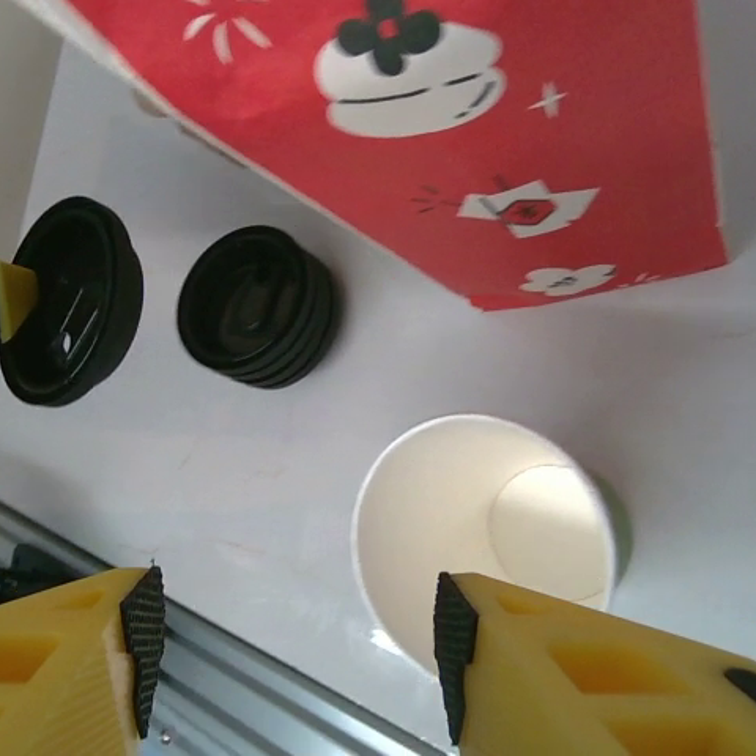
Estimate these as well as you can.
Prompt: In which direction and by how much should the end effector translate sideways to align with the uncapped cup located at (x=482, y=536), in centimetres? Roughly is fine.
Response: For the uncapped cup located at (x=482, y=536): 9 centimetres right.

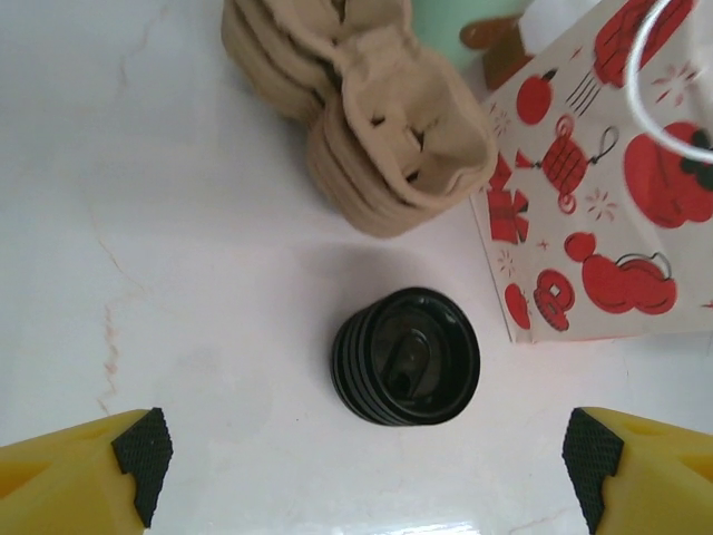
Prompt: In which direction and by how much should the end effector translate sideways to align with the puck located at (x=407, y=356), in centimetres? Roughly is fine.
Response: For the puck located at (x=407, y=356): 3 centimetres right.

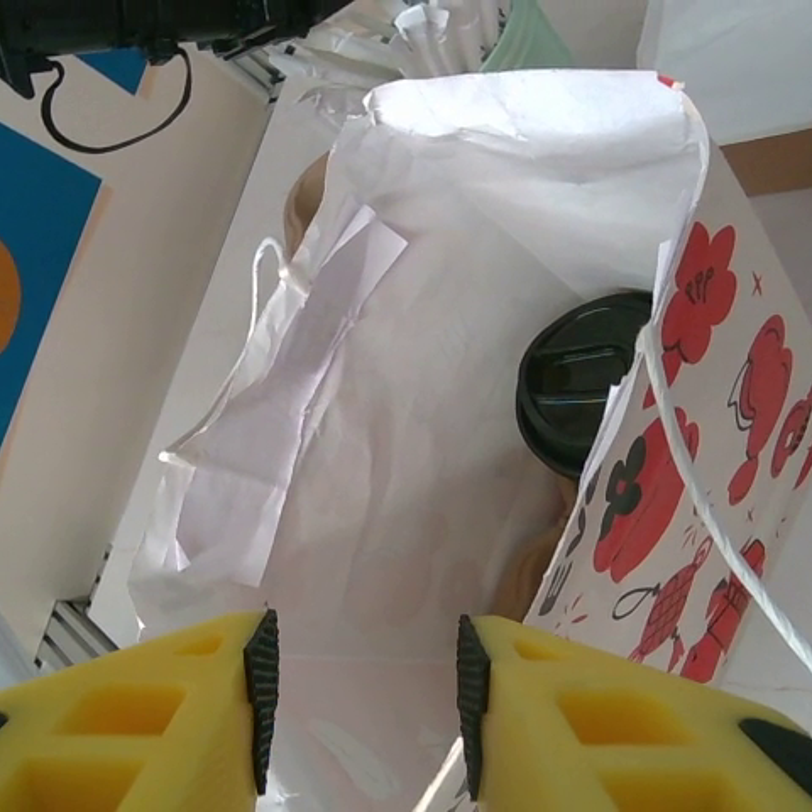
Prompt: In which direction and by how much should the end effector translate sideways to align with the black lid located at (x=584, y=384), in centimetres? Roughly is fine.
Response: For the black lid located at (x=584, y=384): 9 centimetres right.

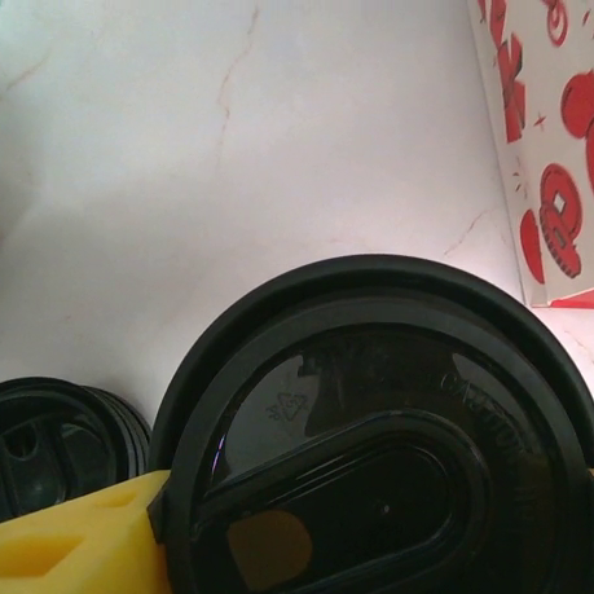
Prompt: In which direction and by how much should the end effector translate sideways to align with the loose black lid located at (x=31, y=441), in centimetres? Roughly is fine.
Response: For the loose black lid located at (x=31, y=441): 16 centimetres left.

